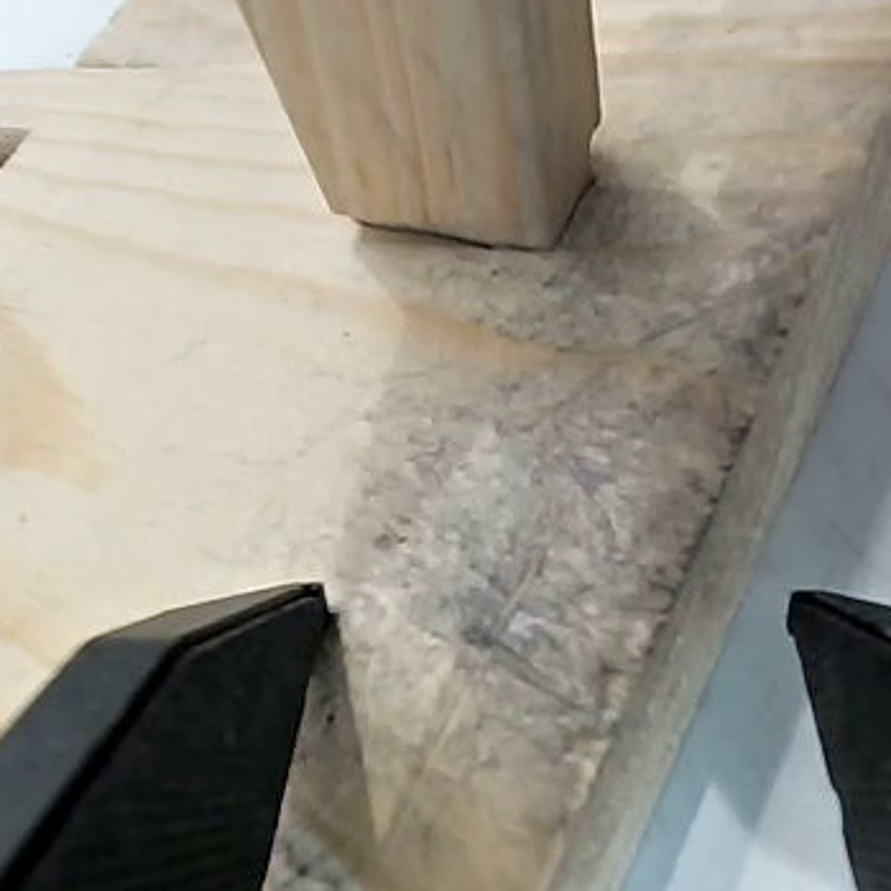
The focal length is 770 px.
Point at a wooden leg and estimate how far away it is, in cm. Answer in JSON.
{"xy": [417, 16], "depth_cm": 9.1}
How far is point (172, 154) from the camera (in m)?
0.151
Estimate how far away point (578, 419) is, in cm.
9.8
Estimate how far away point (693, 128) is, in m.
0.112
